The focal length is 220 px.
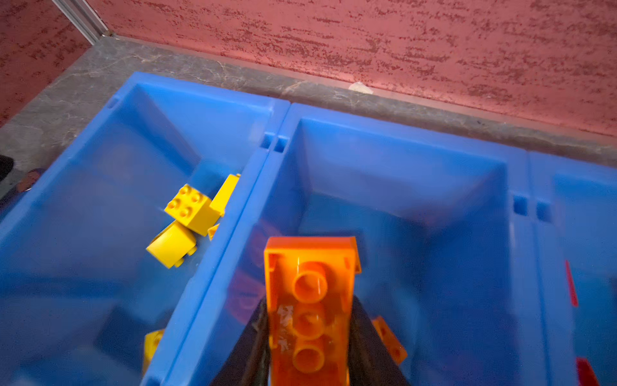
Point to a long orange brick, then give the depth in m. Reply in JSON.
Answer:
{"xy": [310, 267], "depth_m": 0.076}

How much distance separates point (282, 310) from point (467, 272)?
0.410ft

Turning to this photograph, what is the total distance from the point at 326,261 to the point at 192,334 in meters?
0.08

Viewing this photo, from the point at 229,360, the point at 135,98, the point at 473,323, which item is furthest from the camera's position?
the point at 135,98

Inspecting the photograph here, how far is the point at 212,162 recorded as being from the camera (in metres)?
0.27

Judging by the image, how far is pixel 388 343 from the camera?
0.17 metres

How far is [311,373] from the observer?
8.3 centimetres

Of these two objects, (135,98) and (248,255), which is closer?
(248,255)

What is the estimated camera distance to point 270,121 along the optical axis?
15.6 cm

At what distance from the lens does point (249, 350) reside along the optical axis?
0.215ft

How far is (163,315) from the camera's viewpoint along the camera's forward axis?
21.0 centimetres

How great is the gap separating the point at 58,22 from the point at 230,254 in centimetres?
62.9

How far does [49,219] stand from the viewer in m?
0.15

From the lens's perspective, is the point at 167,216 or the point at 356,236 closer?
the point at 356,236

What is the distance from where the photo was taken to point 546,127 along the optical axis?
274mm

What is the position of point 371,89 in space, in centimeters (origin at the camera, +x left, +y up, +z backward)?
(-10.4, 14.1, -33.4)

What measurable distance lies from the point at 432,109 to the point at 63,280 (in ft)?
1.36

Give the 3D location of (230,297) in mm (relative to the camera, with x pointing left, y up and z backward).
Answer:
(40, -55, -116)
